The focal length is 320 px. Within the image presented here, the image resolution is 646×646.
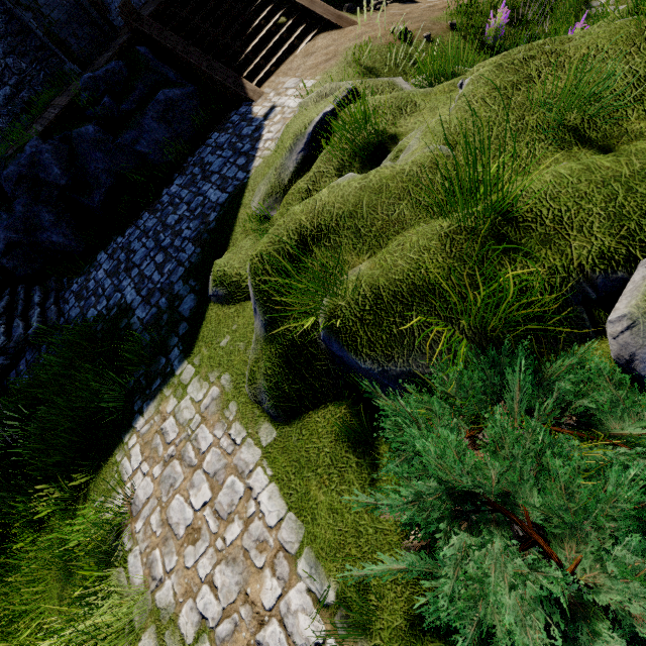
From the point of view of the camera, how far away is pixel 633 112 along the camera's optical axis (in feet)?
9.75

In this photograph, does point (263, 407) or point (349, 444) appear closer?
point (349, 444)

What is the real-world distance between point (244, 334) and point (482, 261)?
3134mm

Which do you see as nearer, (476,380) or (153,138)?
(476,380)

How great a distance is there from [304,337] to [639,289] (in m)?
2.58

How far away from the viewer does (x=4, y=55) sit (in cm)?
1114

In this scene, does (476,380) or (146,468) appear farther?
(146,468)

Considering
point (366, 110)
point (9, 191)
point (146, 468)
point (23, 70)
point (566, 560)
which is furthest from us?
point (23, 70)

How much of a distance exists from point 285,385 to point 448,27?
31.0ft

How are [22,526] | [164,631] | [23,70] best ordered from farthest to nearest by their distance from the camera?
[23,70] → [22,526] → [164,631]

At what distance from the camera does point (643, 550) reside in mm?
1456

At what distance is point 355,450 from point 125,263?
7.16 metres

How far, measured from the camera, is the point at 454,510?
1839 mm

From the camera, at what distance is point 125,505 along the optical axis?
13.6ft

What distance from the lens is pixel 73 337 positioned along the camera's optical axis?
21.3 feet

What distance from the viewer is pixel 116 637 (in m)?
3.20

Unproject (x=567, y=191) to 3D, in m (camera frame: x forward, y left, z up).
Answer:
(2.63, -2.00, 1.07)

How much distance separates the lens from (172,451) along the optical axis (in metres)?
4.17

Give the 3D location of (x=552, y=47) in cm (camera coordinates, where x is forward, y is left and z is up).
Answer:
(348, -248, 297)

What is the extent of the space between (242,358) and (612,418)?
3681 millimetres

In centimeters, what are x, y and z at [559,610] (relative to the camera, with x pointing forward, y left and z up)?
(149, -109, -133)

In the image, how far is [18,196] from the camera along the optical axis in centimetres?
803

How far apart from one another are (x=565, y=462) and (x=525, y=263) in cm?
146
